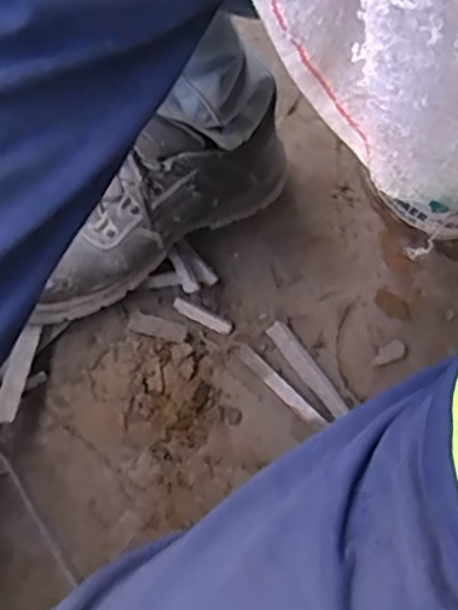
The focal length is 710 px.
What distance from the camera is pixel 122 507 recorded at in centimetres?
57.4

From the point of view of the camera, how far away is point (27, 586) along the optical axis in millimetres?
563

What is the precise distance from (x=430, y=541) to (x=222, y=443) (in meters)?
0.365

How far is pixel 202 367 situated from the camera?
63.3 cm

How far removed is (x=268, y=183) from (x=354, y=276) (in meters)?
0.125

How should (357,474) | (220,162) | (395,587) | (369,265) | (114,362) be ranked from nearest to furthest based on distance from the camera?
(395,587), (357,474), (220,162), (114,362), (369,265)

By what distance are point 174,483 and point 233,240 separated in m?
0.235

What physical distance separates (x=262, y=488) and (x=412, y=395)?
7.3cm

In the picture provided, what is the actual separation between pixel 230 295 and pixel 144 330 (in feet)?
0.298

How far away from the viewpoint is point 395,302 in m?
0.667

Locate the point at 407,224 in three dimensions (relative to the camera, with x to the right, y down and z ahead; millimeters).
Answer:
(171, -77, 676)

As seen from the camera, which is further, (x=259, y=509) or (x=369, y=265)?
(x=369, y=265)

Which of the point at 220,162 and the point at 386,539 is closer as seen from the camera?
the point at 386,539

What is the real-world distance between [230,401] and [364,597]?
0.376 meters

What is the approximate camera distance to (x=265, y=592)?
26.1cm

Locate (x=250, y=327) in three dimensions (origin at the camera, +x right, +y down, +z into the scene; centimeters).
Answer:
(2.1, 2.1, 66.3)

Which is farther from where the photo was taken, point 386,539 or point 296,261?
point 296,261

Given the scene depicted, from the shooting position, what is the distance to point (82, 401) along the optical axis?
60.6 cm

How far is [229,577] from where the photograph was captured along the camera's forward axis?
0.272 metres

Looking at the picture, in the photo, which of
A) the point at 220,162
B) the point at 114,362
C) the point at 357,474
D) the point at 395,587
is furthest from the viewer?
the point at 114,362

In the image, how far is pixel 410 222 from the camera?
0.674 m

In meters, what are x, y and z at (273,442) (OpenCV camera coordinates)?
(0.038, 0.117, 0.607)

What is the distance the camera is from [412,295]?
66.7 centimetres
